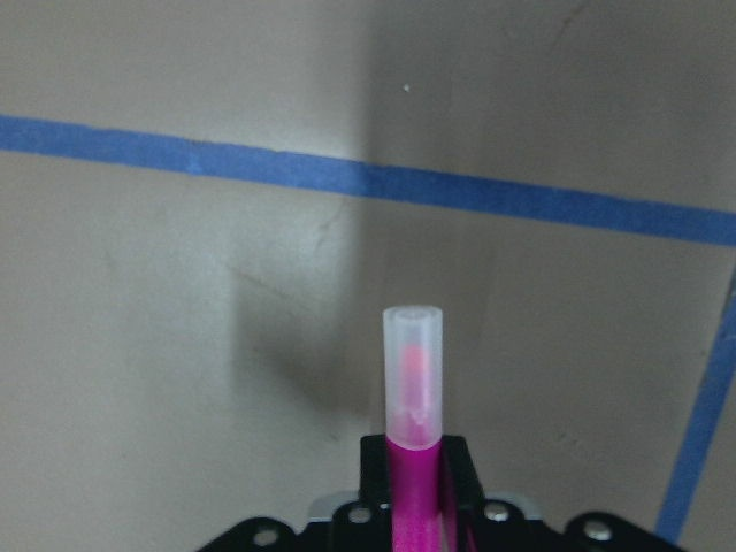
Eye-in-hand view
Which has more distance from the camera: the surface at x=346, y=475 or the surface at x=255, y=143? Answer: the surface at x=346, y=475
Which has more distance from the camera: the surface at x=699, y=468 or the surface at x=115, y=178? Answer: the surface at x=699, y=468
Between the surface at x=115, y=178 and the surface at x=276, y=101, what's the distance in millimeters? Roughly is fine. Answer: 52 mm
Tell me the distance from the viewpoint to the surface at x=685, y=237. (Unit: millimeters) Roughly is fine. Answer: 161 mm
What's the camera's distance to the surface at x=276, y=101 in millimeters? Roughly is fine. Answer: 151 mm
